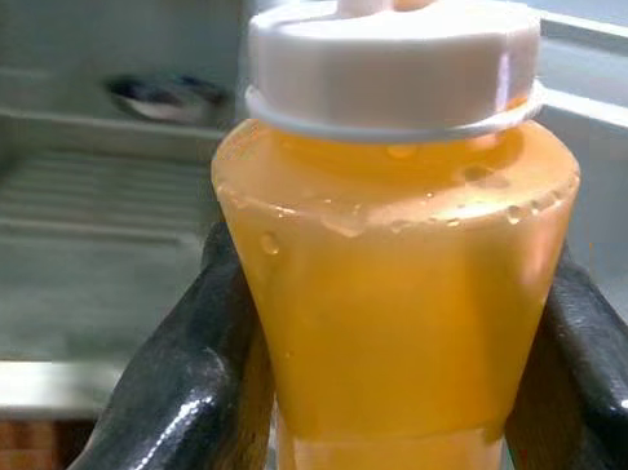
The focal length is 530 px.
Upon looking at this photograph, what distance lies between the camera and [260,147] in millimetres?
67

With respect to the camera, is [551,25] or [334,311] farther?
[551,25]

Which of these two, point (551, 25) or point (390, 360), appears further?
point (551, 25)

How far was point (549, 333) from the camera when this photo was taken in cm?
6.4

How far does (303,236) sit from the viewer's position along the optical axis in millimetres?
57

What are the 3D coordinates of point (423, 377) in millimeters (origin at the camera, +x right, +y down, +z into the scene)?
(13, 17, 64)

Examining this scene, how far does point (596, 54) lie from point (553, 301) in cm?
30.3

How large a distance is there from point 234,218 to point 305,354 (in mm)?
19

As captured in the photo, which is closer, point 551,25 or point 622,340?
point 622,340

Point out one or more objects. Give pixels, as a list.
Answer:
- bottle [392,298]

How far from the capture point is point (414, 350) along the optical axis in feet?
0.203

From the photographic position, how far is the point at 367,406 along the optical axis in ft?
0.221

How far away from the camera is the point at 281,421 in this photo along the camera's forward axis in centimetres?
7.7

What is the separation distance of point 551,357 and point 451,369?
0.012 metres

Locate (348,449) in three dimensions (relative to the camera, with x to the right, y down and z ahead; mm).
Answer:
(5, 30, 73)

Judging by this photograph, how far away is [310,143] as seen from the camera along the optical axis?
0.204ft

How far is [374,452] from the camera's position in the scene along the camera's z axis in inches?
2.84

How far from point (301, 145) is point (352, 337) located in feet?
0.078
